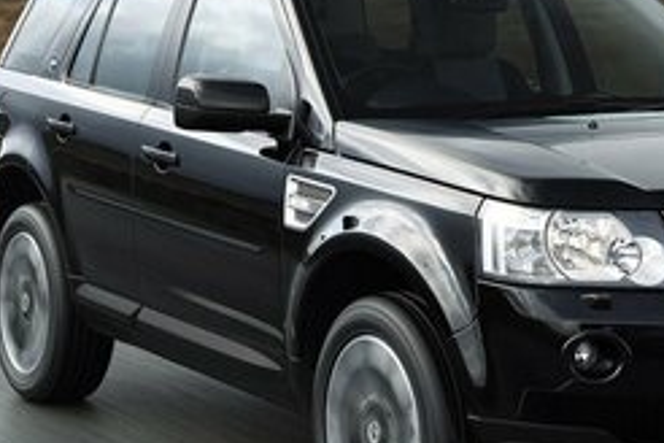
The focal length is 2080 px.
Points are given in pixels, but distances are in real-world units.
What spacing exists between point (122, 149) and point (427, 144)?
1769mm

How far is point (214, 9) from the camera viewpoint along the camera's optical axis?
266 inches

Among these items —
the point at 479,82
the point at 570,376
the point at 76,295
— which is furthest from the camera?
the point at 76,295

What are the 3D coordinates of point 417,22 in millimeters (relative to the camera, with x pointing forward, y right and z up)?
(6431, 262, 613)

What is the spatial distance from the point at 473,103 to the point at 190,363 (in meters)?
1.34

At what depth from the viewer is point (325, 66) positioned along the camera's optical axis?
20.1 feet

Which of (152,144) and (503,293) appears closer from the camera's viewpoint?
(503,293)

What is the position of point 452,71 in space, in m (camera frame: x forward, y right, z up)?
(6.25, 0.36, 0.45)

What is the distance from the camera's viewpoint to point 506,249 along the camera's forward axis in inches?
202

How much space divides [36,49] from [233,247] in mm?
2058

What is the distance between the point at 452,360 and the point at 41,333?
2.87 m

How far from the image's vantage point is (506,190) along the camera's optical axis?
5.15 m

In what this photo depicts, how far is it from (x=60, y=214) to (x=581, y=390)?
10.1 feet

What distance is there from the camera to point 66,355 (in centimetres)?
766

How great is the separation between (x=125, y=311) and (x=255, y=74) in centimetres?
110

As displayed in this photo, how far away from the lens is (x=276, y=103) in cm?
621

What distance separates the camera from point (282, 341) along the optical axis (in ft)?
19.9

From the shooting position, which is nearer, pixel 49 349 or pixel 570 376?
pixel 570 376

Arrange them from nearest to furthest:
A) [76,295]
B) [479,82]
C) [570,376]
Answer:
[570,376] → [479,82] → [76,295]

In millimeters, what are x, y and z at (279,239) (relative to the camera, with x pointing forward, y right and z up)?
(6019, -150, -50)

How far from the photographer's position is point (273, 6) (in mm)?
6394

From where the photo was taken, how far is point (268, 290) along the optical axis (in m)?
6.09

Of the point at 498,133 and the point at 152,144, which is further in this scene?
the point at 152,144
